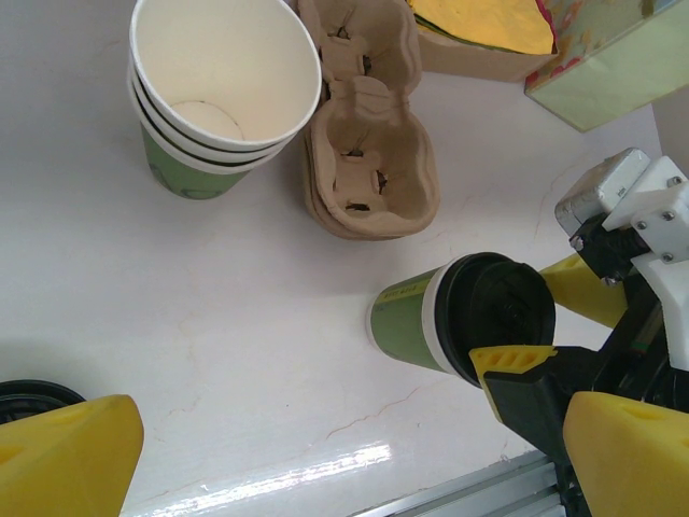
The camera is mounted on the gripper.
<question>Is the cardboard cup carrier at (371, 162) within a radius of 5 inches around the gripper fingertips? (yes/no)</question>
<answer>No</answer>
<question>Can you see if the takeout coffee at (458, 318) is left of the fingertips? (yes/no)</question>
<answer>No</answer>
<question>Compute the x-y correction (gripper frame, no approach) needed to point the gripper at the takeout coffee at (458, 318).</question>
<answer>In the gripper's own frame, pointing the fingers straight at the takeout coffee at (458, 318) calls for a shift of 65 millimetres to the right and 71 millimetres down.</answer>
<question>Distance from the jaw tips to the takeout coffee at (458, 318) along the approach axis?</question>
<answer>Counting only the direction the gripper points, the takeout coffee at (458, 318) is ahead of the jaw tips by 145 millimetres.</answer>
